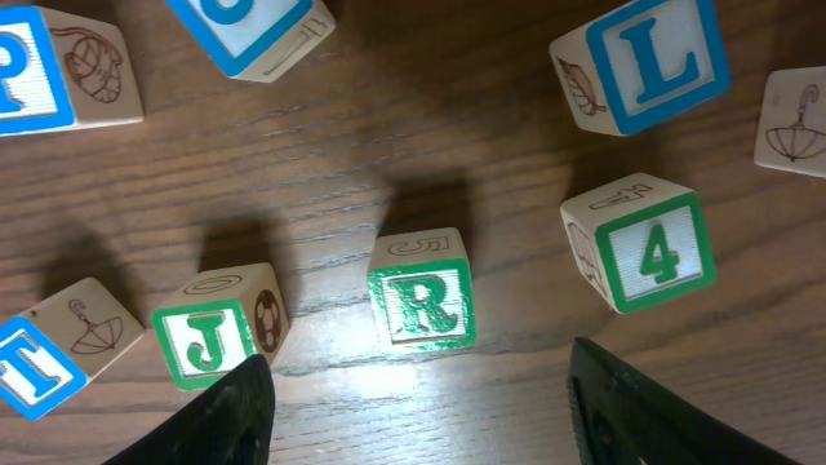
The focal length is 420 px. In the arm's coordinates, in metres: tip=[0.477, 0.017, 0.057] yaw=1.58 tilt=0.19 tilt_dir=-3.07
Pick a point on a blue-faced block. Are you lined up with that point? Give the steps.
Blue-faced block: at (256, 34)
Going straight down, the gripper lands at: (410, 320)
Error right in the image ≈ -0.038 m
Error up in the image ≈ 0.079 m
Image right, in the arm's axes = (cos(yaw), sin(yaw)) = (cos(1.58), sin(1.58)) = (-0.009, 1.000)
Image up, in the arm's axes = (-sin(yaw), cos(yaw)) = (-1.000, -0.009)
Move = error right × image right + error up × image up = -0.038 × (-0.009, 1.000) + 0.079 × (-1.000, -0.009) = (-0.079, -0.039) m
Target = tip + move = (0.477, 0.017) + (-0.079, -0.039) = (0.398, -0.022) m
Distance to move = √((-0.079)² + (-0.039)²) = 0.088 m
Lined up (within 0.02 m)? 0.088 ≥ 0.02, so no
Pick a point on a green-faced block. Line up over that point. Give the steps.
Green-faced block: at (420, 279)
Going straight down, the gripper lands at: (410, 320)
Error right in the image ≈ 0.003 m
Error up in the image ≈ 0.013 m
Image right, in the arm's axes = (cos(yaw), sin(yaw)) = (cos(1.58), sin(1.58)) = (-0.009, 1.000)
Image up, in the arm's axes = (-sin(yaw), cos(yaw)) = (-1.000, -0.009)
Move = error right × image right + error up × image up = 0.003 × (-0.009, 1.000) + 0.013 × (-1.000, -0.009) = (-0.013, 0.003) m
Target = tip + move = (0.477, 0.017) + (-0.013, 0.003) = (0.464, 0.020) m
Distance to move = √((-0.013)² + 0.003²) = 0.013 m
Lined up to begin with (within 0.02 m)? 0.013 < 0.02, so yes
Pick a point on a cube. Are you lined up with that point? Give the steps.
Cube: at (635, 224)
Going straight down, the gripper lands at: (410, 320)
Error right in the image ≈ 0.063 m
Error up in the image ≈ 0.030 m
Image right, in the arm's axes = (cos(yaw), sin(yaw)) = (cos(1.58), sin(1.58)) = (-0.009, 1.000)
Image up, in the arm's axes = (-sin(yaw), cos(yaw)) = (-1.000, -0.009)
Move = error right × image right + error up × image up = 0.063 × (-0.009, 1.000) + 0.030 × (-1.000, -0.009) = (-0.031, 0.063) m
Target = tip + move = (0.477, 0.017) + (-0.031, 0.063) = (0.446, 0.080) m
Distance to move = √((-0.031)² + 0.063²) = 0.070 m
Lined up (within 0.02 m)? 0.070 ≥ 0.02, so no
